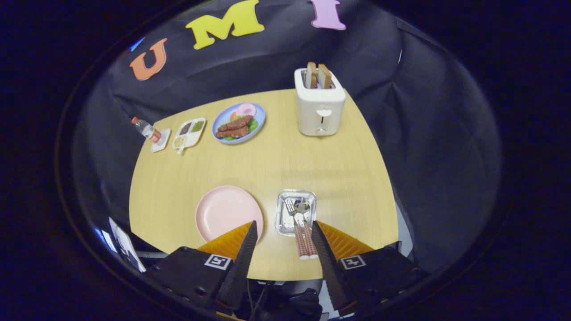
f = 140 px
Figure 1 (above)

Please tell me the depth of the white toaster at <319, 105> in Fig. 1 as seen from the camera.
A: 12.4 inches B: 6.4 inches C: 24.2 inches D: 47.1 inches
A
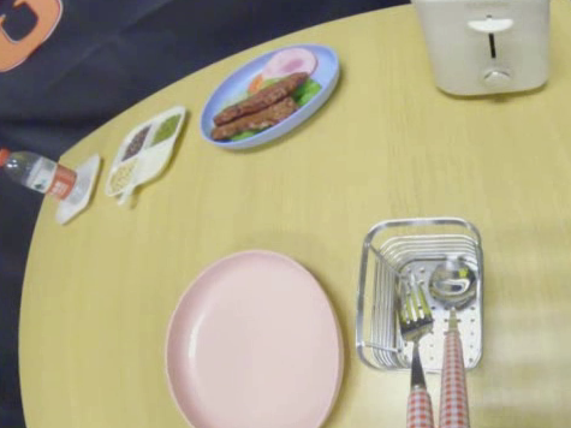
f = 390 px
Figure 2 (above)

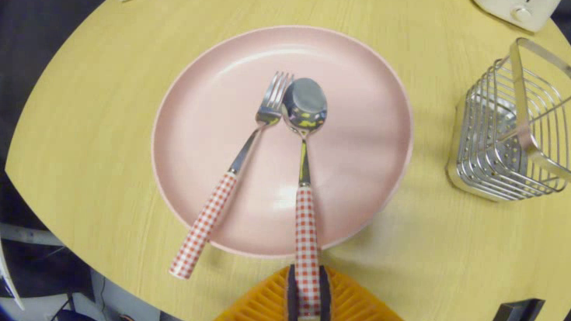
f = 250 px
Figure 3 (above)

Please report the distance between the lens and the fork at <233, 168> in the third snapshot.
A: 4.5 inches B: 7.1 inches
B
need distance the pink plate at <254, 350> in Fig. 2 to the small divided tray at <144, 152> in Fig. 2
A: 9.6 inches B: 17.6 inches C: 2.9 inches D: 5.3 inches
B
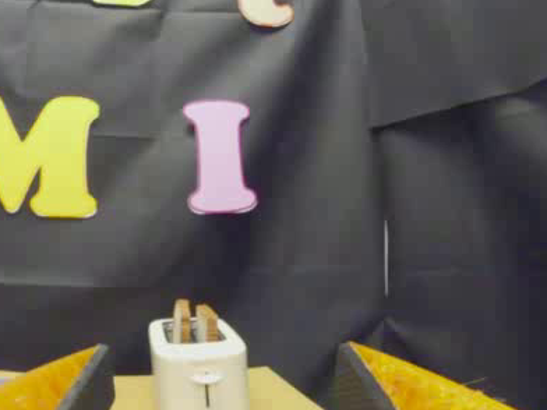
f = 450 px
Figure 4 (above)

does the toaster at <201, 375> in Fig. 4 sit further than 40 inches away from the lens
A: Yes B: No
B
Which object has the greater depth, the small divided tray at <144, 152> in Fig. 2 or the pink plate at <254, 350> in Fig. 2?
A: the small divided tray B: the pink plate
A
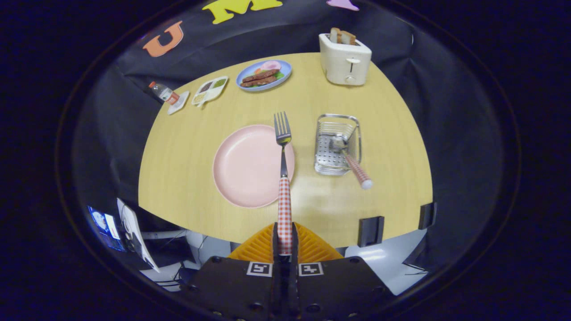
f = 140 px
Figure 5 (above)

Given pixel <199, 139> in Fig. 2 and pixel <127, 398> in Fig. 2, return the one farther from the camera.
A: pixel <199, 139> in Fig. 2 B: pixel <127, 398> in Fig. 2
A
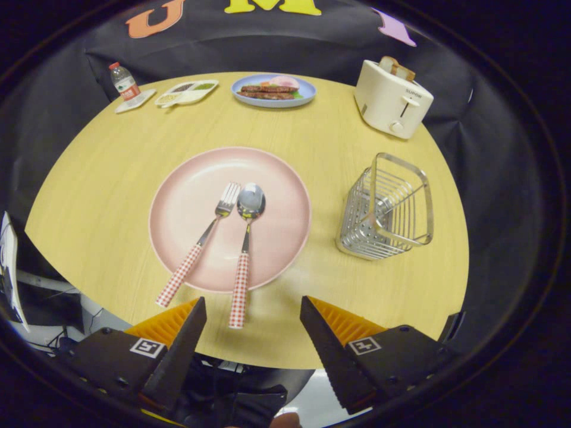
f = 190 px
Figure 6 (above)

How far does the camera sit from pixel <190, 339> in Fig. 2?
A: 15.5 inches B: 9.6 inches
A
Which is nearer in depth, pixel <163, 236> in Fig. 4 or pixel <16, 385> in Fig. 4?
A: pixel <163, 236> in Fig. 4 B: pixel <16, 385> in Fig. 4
B
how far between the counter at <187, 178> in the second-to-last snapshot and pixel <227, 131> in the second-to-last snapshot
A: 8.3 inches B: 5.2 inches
A
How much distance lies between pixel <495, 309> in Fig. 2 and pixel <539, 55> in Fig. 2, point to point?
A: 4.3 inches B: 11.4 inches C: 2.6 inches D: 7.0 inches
B
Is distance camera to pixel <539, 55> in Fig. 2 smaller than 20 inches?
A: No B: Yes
B
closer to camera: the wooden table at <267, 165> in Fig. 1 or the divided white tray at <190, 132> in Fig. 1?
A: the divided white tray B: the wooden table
B
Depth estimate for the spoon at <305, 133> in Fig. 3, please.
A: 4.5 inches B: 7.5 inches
B
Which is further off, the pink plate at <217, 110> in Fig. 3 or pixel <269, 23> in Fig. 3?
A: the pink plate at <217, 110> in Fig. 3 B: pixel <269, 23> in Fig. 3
B
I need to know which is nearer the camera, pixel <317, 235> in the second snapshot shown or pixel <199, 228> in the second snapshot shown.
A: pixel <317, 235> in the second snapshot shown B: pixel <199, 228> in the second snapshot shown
A
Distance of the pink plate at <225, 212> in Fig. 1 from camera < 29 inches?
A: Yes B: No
A
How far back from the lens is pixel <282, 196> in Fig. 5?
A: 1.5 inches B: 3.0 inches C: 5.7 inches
C
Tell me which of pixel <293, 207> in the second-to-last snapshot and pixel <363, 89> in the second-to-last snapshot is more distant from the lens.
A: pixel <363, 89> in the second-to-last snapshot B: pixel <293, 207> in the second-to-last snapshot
A
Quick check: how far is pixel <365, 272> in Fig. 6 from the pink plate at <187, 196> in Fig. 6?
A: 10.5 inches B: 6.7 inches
A
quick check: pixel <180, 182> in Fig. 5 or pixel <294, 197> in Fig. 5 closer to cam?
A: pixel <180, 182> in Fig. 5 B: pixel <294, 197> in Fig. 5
B
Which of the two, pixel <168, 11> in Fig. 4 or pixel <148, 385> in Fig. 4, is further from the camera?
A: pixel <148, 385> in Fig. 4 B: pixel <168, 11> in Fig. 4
B
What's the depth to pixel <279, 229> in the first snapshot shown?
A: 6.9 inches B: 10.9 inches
B
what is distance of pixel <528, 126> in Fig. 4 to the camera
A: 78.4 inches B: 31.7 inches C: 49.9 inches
B
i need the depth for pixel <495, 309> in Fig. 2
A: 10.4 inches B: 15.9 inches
A
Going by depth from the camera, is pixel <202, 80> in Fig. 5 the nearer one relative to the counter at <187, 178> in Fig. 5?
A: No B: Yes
A
